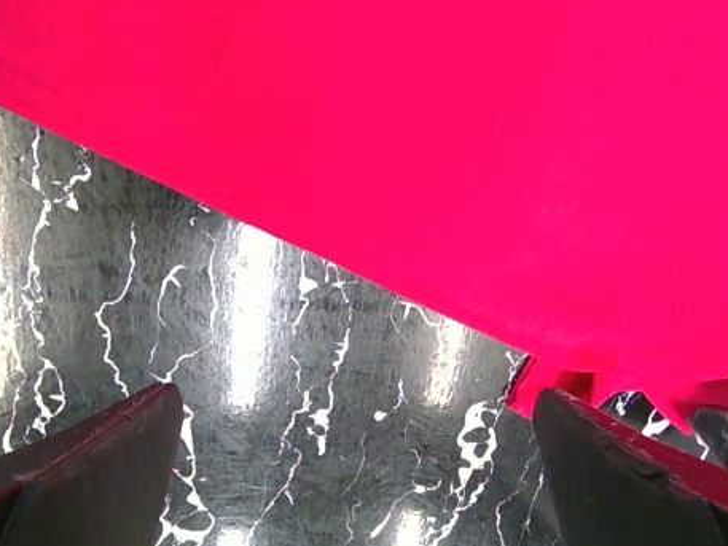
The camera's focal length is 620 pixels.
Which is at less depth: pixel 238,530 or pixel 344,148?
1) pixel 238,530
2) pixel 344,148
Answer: 2
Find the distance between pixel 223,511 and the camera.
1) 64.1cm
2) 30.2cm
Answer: 2
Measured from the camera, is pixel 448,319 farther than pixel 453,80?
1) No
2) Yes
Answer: 2
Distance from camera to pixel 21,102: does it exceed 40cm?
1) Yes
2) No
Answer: 2
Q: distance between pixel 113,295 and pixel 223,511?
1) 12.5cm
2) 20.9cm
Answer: 1
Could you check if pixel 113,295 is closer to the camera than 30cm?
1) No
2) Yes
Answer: 2
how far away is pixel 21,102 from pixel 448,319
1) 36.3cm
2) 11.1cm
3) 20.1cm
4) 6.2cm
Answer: 3
